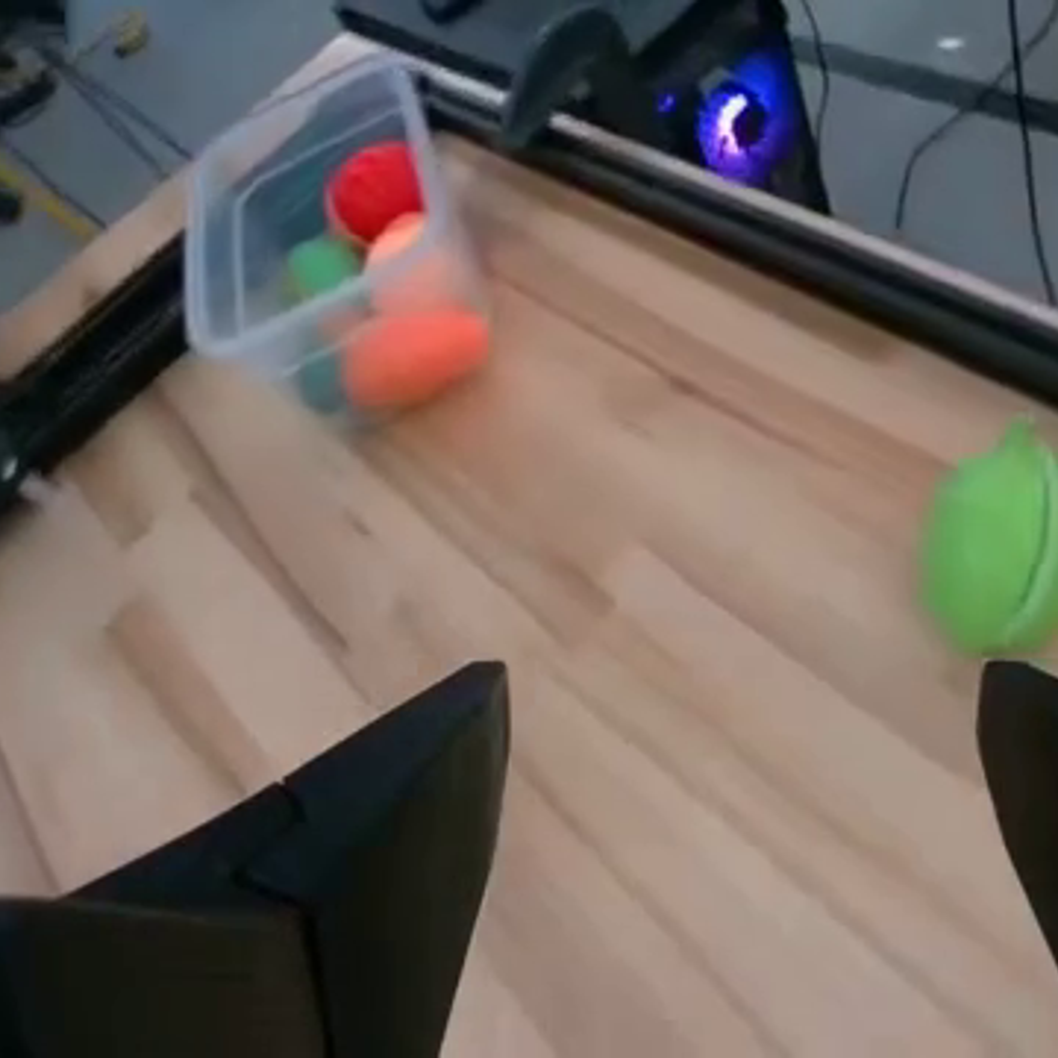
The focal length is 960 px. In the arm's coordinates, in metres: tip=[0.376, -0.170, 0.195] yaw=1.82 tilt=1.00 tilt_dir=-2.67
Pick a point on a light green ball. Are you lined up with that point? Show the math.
Light green ball: at (1012, 527)
Spot straight below the gripper: (941, 991)
Gap right in the image ≈ 0.044 m
Gap up in the image ≈ 0.119 m
Image right, in the arm's axes = (cos(yaw), sin(yaw)) = (cos(1.82), sin(1.82)) = (-0.247, 0.969)
Image up, in the arm's axes = (-sin(yaw), cos(yaw)) = (-0.969, -0.247)
Move = gap right * image right + gap up * image up = 0.044 * (-0.247, 0.969) + 0.119 * (-0.969, -0.247) = (-0.126, 0.013) m
Target = tip + move = (0.376, -0.170) + (-0.126, 0.013) = (0.250, -0.157) m
Distance to move = sqrt((-0.126)^2 + 0.013^2) = 0.127 m
Lined up (within 0.02 m)? 0.127 >= 0.02, so no
